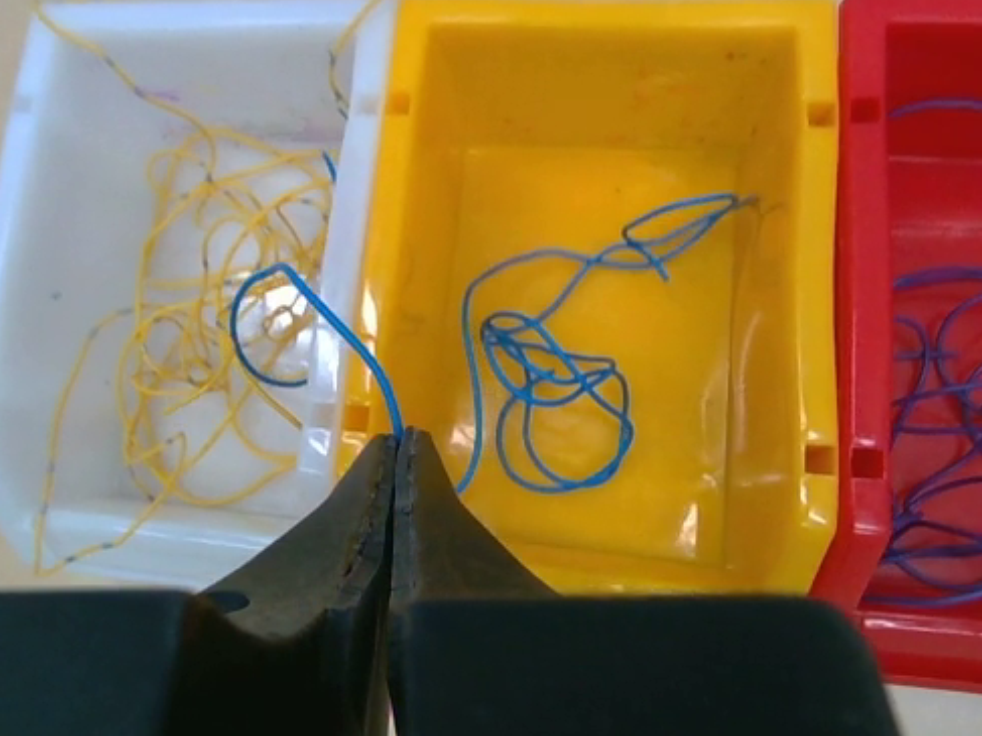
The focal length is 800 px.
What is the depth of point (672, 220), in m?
0.28
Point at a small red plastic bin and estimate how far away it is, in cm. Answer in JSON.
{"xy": [960, 186], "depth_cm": 26.4}
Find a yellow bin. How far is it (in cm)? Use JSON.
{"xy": [543, 121], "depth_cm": 27.6}
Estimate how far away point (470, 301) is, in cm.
28.6
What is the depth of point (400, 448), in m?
0.13
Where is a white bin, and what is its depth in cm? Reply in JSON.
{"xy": [244, 61], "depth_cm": 26.0}
